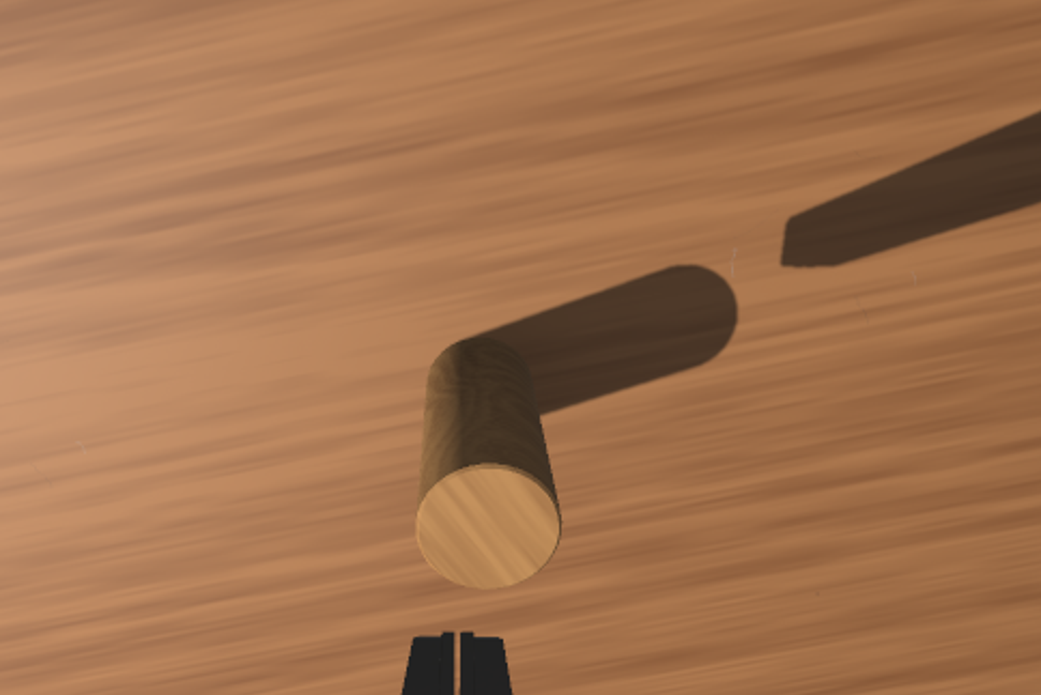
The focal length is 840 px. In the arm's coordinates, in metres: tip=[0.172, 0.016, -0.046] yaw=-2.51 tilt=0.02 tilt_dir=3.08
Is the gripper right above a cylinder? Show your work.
Cylinder: at (485, 470)
Where the gripper would land: (456, 502)
Gap right in the picture ≈ 0.005 m
Gap up in the picture ≈ 0.007 m
Picture right, in the arm's axes = (cos(yaw), sin(yaw)) = (cos(-2.51), sin(-2.51)) = (-0.807, -0.590)
Picture up, in the arm's axes = (-sin(yaw), cos(yaw)) = (0.590, -0.807)
Move = gap right · picture right + gap up · picture up = 0.005 · (-0.807, -0.590) + 0.007 · (0.590, -0.807) = (0.000, -0.009) m
Goal = tip + move = (0.172, 0.016) + (0.000, -0.009) = (0.172, 0.007) m
Length of the move = √(0.000² + (-0.009)²) = 0.009 m
Lined up (within 0.02 m)? 0.009 < 0.02, so yes
